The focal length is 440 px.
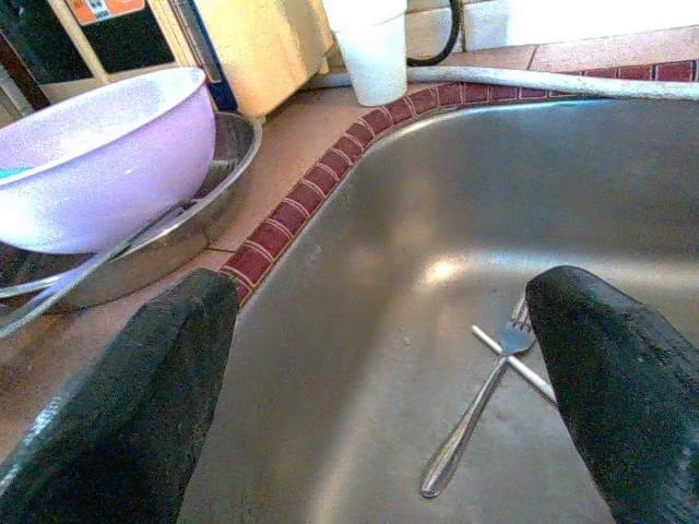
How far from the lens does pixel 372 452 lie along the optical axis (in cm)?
28.1

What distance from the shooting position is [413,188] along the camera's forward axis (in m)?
0.318

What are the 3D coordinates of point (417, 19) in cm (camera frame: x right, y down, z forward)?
(5.5, -19.1, 35.0)

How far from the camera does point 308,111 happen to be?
0.344m

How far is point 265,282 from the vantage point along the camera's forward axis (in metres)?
0.216

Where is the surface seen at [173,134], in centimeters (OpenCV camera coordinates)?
(-8.4, -5.9, 21.0)

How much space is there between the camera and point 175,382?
0.224 feet

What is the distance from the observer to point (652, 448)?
62 millimetres

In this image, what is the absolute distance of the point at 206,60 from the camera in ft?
0.911

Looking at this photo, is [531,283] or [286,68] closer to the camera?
[531,283]

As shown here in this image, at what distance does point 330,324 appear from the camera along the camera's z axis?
0.865 feet

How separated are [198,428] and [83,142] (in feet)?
0.874

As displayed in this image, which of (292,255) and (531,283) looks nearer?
(531,283)

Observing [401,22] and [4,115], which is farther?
[4,115]

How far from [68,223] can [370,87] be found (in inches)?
8.27

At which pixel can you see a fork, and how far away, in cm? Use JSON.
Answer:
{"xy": [481, 408], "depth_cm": 28.6}

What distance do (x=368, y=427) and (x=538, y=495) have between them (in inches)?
4.16

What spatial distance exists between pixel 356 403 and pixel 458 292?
126mm
